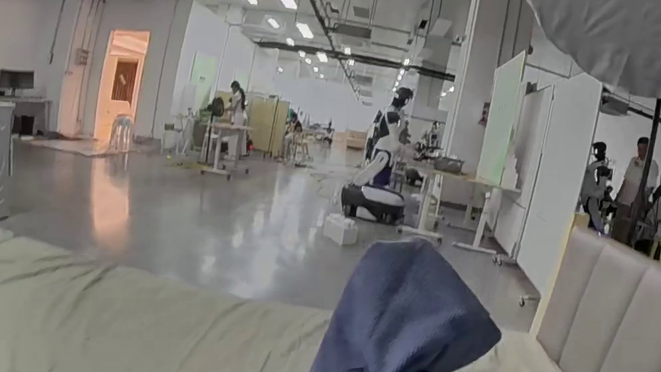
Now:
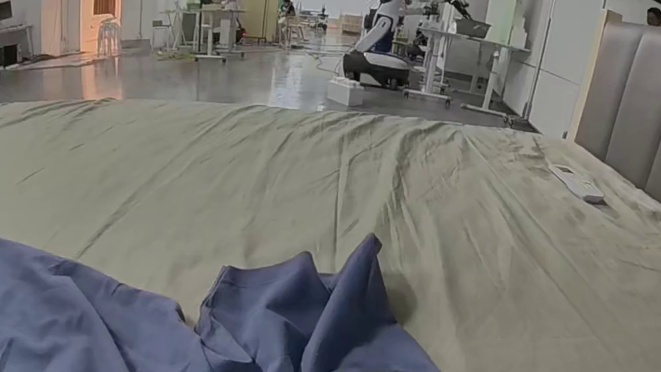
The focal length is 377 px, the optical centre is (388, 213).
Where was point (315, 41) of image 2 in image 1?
[319, 158]
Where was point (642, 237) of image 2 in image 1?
out of view
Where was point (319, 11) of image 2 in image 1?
[326, 124]
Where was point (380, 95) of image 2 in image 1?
[375, 230]
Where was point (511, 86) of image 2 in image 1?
[502, 222]
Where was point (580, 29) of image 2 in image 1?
[567, 174]
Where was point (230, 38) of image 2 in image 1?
[237, 150]
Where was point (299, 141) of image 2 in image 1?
[278, 363]
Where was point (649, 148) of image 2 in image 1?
[597, 358]
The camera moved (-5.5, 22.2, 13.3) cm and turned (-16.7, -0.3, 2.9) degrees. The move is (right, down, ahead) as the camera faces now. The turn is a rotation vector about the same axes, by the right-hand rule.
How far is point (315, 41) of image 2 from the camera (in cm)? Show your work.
In image 1: (319, 158)
Lens distortion: too large to triangulate
Depth ≈ 619.0 cm
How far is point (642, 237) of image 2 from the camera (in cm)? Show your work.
In image 1: out of view, so can't triangulate
Depth ≈ 49.2 cm
